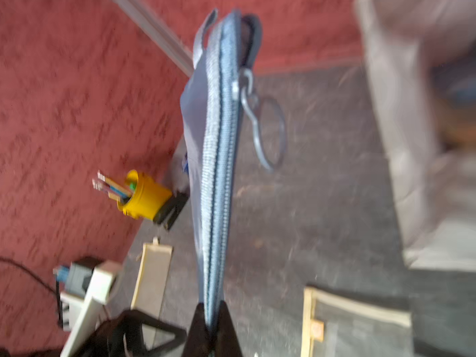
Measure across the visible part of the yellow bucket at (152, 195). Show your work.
Actual size: about 10.3 cm
Edges: (128, 215), (153, 180)
Size in the image = sqrt((153 - 128)^2 + (215 - 180)^2) = 43 px
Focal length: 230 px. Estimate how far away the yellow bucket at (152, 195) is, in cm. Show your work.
Depth = focal length * actual size / size in the image = 230 * 10.3 / 43 = 55.1 cm
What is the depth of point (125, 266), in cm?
66.9
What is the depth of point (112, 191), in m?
0.564
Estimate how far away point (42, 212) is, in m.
0.585
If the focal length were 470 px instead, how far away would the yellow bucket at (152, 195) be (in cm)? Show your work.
Depth = focal length * actual size / size in the image = 470 * 10.3 / 43 = 112.6 cm
